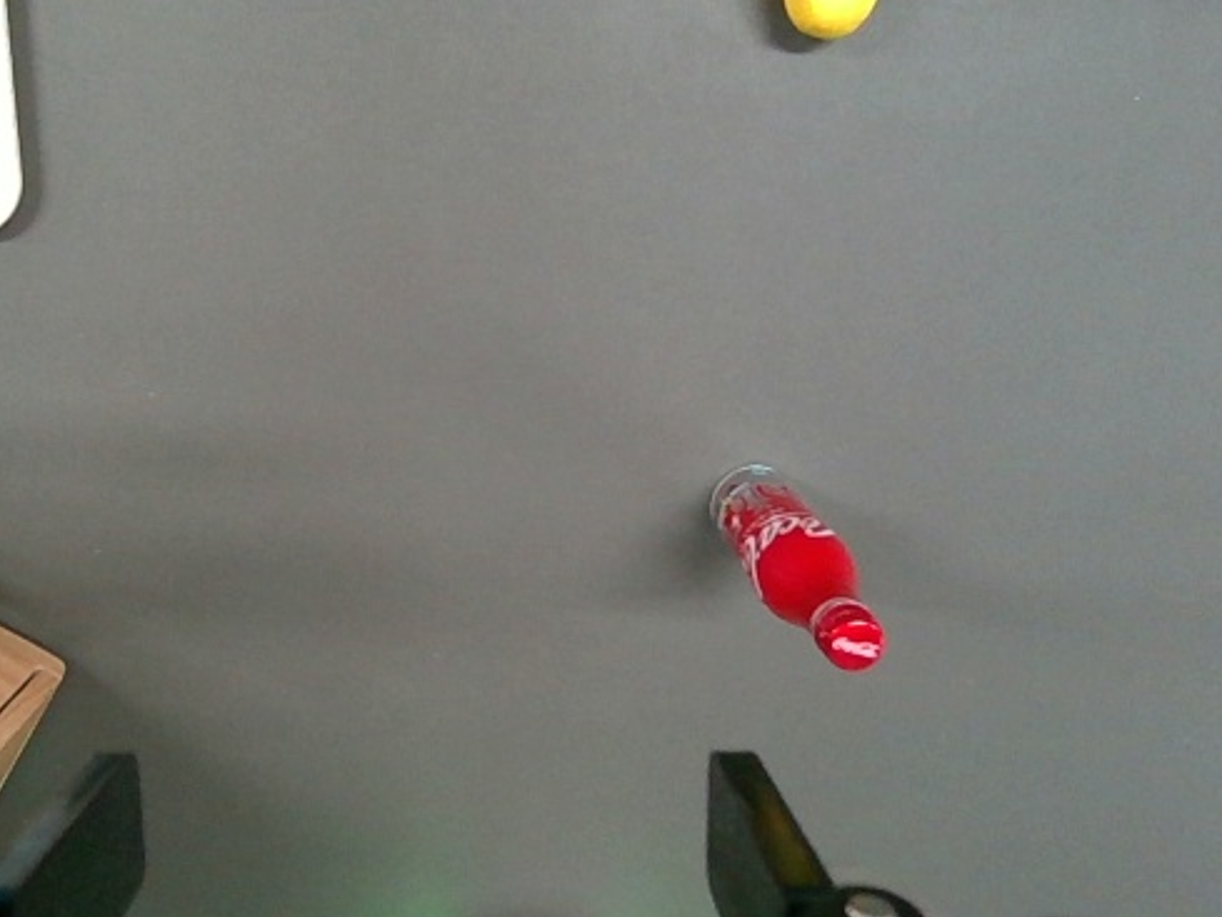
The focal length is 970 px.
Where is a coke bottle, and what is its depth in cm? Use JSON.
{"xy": [798, 563], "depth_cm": 47.6}
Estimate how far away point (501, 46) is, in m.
0.529
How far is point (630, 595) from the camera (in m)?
0.620
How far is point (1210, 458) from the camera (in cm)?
59.8
